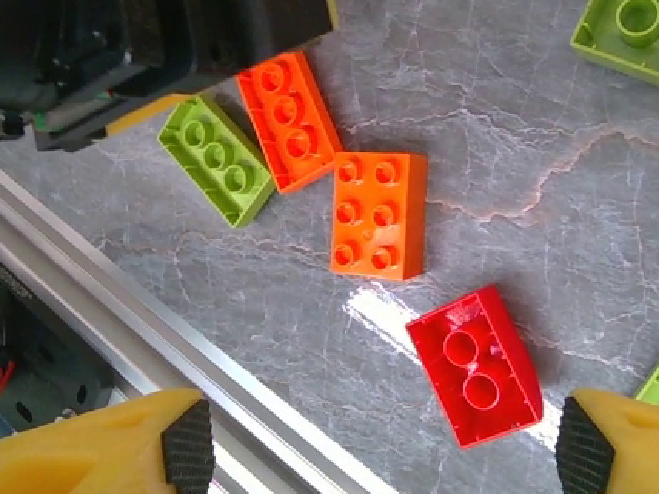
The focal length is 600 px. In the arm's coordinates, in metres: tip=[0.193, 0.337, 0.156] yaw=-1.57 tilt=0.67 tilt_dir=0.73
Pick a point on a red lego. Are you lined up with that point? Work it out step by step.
Red lego: pixel (476, 365)
Spot straight below the gripper: (564, 298)
Error right in the picture ≈ -0.027 m
Error up in the picture ≈ -0.023 m
Picture right, in the arm's axes = (cos(yaw), sin(yaw)) = (cos(-1.57), sin(-1.57)) = (0.001, -1.000)
Picture up, in the arm's axes = (-sin(yaw), cos(yaw)) = (1.000, 0.001)
Move = error right × picture right + error up × picture up = -0.027 × (0.001, -1.000) + (-0.023) × (1.000, 0.001) = (-0.023, 0.027) m
New position = tip + move = (0.193, 0.337) + (-0.023, 0.027) = (0.170, 0.364) m
Length of the move = √((-0.023)² + 0.027²) = 0.035 m
Lined up (within 0.02 m)? 0.035 ≥ 0.02, so no
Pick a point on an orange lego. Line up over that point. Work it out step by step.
Orange lego: pixel (379, 214)
Spot straight below the gripper: (564, 298)
Error right in the picture ≈ -0.064 m
Error up in the picture ≈ 0.030 m
Picture right, in the arm's axes = (cos(yaw), sin(yaw)) = (cos(-1.57), sin(-1.57)) = (0.001, -1.000)
Picture up, in the arm's axes = (-sin(yaw), cos(yaw)) = (1.000, 0.001)
Move = error right × picture right + error up × picture up = -0.064 × (0.001, -1.000) + 0.030 × (1.000, 0.001) = (0.030, 0.064) m
New position = tip + move = (0.193, 0.337) + (0.030, 0.064) = (0.223, 0.401) m
Length of the move = √(0.030² + 0.064²) = 0.071 m
Lined up already (within 0.02 m)? 0.071 ≥ 0.02, so no
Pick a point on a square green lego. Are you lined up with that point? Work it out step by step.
Square green lego: pixel (641, 14)
Spot straight below the gripper: (564, 298)
Error right in the picture ≈ 0.028 m
Error up in the picture ≈ 0.094 m
Picture right, in the arm's axes = (cos(yaw), sin(yaw)) = (cos(-1.57), sin(-1.57)) = (0.001, -1.000)
Picture up, in the arm's axes = (-sin(yaw), cos(yaw)) = (1.000, 0.001)
Move = error right × picture right + error up × picture up = 0.028 × (0.001, -1.000) + 0.094 × (1.000, 0.001) = (0.094, -0.028) m
New position = tip + move = (0.193, 0.337) + (0.094, -0.028) = (0.287, 0.309) m
Length of the move = √(0.094² + (-0.028)²) = 0.098 m
Lined up (within 0.02 m)? 0.098 ≥ 0.02, so no
